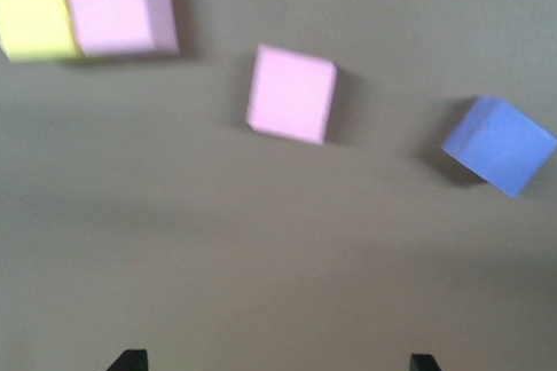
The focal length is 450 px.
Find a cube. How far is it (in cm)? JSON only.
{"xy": [495, 141], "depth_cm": 35.5}
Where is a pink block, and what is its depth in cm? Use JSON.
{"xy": [292, 89], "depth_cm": 35.1}
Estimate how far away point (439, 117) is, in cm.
41.3
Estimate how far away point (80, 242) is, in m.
0.47
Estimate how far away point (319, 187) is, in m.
0.44
